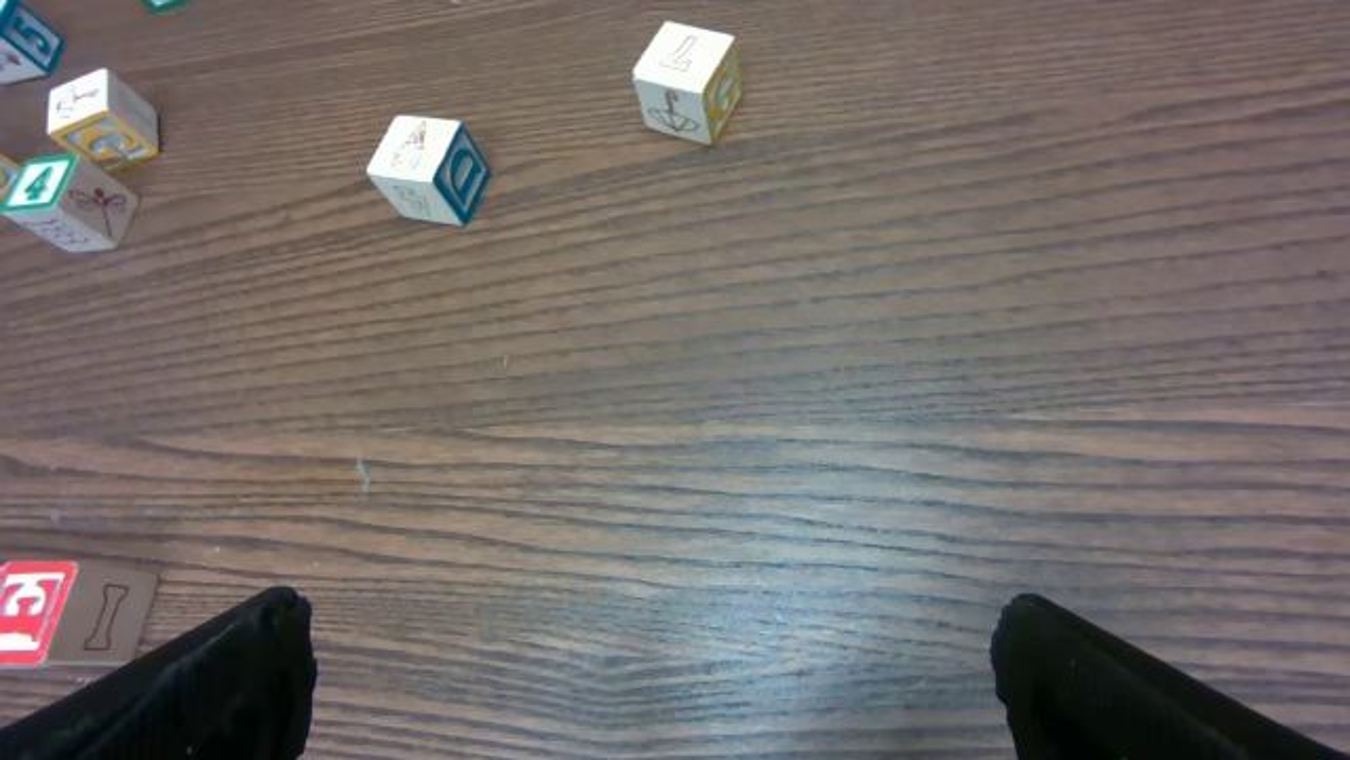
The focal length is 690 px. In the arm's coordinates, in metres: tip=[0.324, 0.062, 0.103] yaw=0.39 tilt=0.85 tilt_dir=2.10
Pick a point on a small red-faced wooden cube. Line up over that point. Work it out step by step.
Small red-faced wooden cube: pixel (72, 602)
Going straight down, the gripper lands at: (732, 654)
Offset right in the picture: about -0.204 m
Offset up in the picture: about 0.014 m
Picture right, in the arm's axes = (cos(yaw), sin(yaw)) = (cos(0.39), sin(0.39)) = (0.925, 0.380)
Picture up, in the arm's axes = (-sin(yaw), cos(yaw)) = (-0.380, 0.925)
Move = offset right * picture right + offset up * picture up = -0.204 * (0.925, 0.380) + 0.014 * (-0.380, 0.925) = (-0.194, -0.065) m
Goal = tip + move = (0.324, 0.062) + (-0.194, -0.065) = (0.130, -0.003) m
Length of the move = sqrt((-0.194)^2 + (-0.065)^2) = 0.205 m
Lined up before the move (within 0.02 m)? 0.205 >= 0.02, so no
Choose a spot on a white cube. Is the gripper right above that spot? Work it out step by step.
White cube: pixel (686, 72)
Going straight down, the gripper lands at: (732, 654)
Offset right in the picture: about -0.009 m
Offset up in the picture: about 0.199 m
Picture right, in the arm's axes = (cos(yaw), sin(yaw)) = (cos(0.39), sin(0.39)) = (0.925, 0.380)
Picture up, in the arm's axes = (-sin(yaw), cos(yaw)) = (-0.380, 0.925)
Move = offset right * picture right + offset up * picture up = -0.009 * (0.925, 0.380) + 0.199 * (-0.380, 0.925) = (-0.084, 0.181) m
Goal = tip + move = (0.324, 0.062) + (-0.084, 0.181) = (0.240, 0.243) m
Length of the move = sqrt((-0.084)^2 + 0.181^2) = 0.200 m
Lined up (within 0.02 m)? 0.200 >= 0.02, so no
